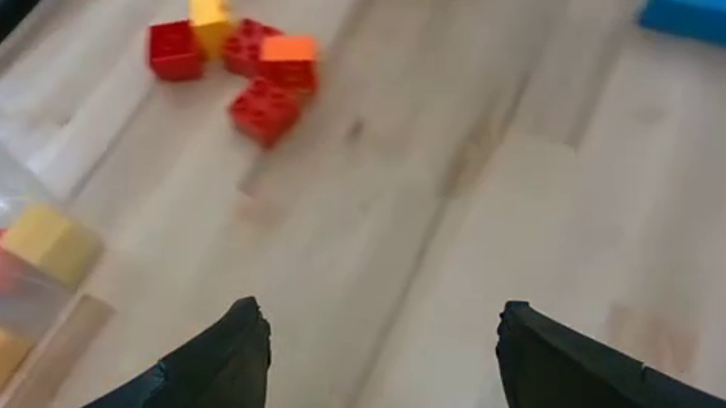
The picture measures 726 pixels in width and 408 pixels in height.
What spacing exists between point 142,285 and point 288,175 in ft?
0.351

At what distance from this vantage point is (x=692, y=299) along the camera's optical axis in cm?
26.5

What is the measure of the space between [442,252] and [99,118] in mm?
244

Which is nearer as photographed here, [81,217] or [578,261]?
[578,261]

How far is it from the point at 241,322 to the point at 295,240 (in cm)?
20.1

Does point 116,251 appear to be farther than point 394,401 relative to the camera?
Yes

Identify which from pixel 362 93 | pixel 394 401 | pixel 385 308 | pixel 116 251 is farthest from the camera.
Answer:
pixel 362 93

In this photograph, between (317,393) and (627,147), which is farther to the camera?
(627,147)

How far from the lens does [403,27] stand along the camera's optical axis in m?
0.355

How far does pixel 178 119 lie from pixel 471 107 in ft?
0.627

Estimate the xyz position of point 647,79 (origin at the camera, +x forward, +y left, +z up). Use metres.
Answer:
(0.327, -0.179, 0.078)

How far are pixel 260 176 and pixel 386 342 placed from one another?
0.126 meters

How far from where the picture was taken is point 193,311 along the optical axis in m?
0.273

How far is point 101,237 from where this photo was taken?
0.295 metres

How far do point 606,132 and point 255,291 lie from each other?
22.9cm

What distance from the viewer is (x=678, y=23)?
33.6 centimetres

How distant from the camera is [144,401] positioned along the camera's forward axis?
6.1 centimetres

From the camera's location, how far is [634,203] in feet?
0.952

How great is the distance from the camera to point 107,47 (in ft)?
1.182

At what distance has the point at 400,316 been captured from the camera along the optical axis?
267mm

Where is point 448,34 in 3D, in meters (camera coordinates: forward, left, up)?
(0.350, -0.058, 0.114)

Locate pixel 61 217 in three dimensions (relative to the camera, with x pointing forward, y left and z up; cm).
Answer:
(26.6, 16.6, -0.7)

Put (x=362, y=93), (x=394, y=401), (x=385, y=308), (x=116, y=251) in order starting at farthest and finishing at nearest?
(x=362, y=93) → (x=116, y=251) → (x=385, y=308) → (x=394, y=401)
